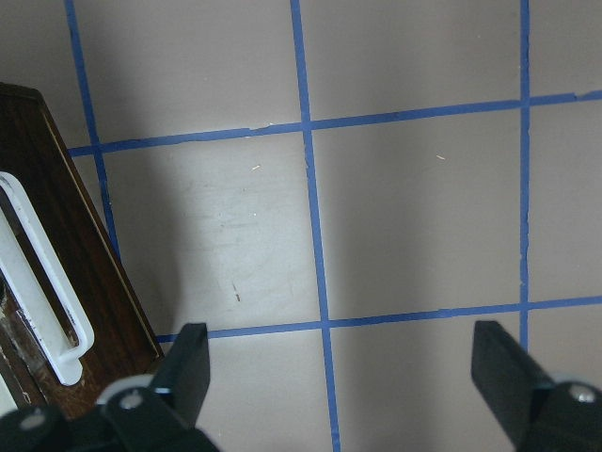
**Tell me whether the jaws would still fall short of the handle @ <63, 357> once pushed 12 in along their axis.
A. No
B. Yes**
A

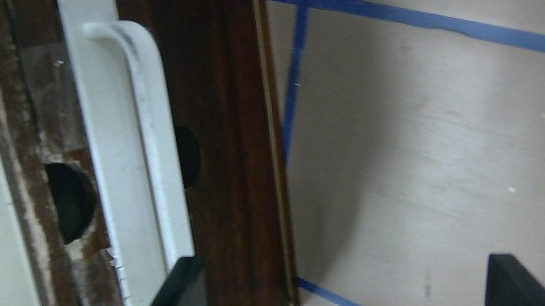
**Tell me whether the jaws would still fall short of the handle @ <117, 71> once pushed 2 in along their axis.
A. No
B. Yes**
B

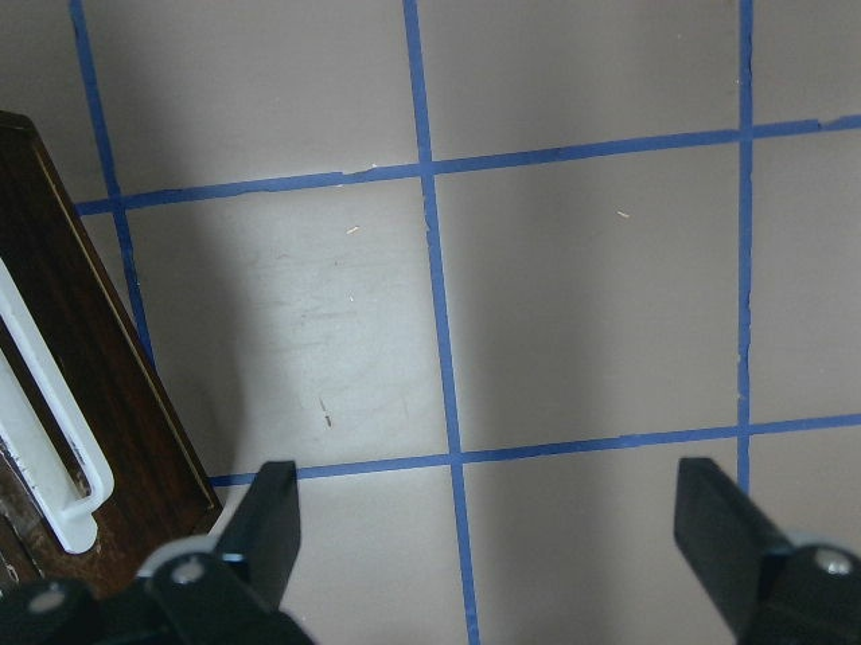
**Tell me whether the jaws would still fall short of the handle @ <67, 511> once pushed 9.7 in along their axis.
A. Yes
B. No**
B

